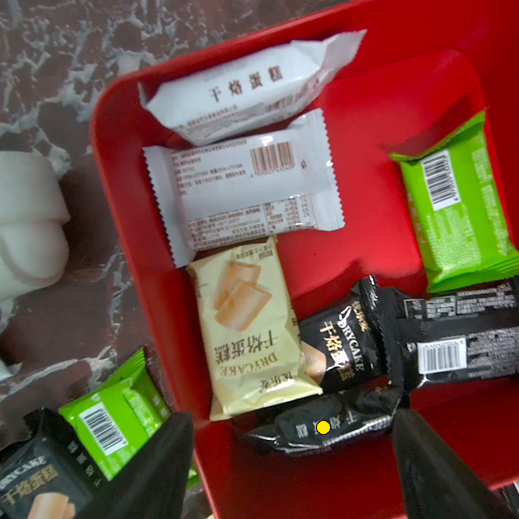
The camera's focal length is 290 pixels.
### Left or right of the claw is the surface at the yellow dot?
right

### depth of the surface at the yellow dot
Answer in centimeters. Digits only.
13.5

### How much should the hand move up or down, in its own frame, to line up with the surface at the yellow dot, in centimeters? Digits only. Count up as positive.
-3.9

